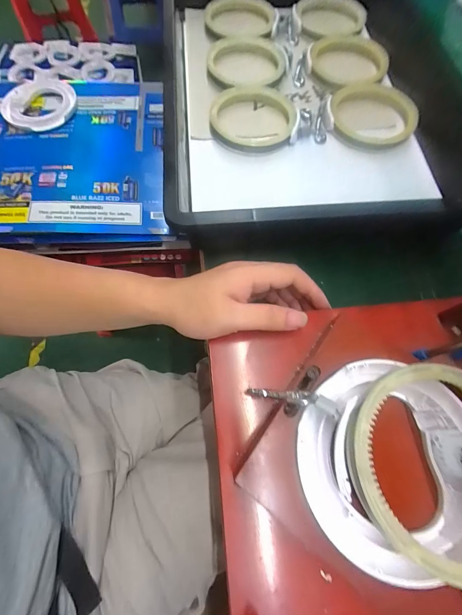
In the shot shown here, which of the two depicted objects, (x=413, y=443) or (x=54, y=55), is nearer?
(x=413, y=443)

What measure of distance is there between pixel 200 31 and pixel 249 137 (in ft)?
0.914

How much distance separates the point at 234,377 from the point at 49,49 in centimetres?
158.4

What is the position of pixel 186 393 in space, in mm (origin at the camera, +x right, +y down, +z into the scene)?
(-69, 135, 436)

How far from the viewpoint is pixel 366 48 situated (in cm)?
46.1

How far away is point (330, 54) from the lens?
0.459 meters

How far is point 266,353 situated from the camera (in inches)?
10.18

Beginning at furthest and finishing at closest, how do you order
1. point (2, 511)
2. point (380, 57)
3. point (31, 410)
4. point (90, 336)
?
point (90, 336), point (380, 57), point (31, 410), point (2, 511)

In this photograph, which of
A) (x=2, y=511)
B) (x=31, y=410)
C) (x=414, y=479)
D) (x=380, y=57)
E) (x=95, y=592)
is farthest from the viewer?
(x=380, y=57)

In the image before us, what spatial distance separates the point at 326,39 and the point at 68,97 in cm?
47.2

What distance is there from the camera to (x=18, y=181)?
1.555ft

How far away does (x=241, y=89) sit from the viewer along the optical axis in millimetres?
421

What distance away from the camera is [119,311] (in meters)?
0.266

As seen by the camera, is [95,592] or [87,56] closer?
[95,592]

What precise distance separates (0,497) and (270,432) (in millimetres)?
271

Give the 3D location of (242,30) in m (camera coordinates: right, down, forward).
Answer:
(0.019, -0.453, 0.457)

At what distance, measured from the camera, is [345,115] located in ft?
1.372

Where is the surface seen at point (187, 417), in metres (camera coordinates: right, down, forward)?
(-0.066, 0.170, 0.431)

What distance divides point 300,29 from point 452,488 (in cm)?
66.9

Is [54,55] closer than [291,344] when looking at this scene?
No

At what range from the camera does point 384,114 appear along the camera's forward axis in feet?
1.361

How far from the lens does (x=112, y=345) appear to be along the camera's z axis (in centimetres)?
107.8

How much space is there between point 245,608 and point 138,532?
190mm
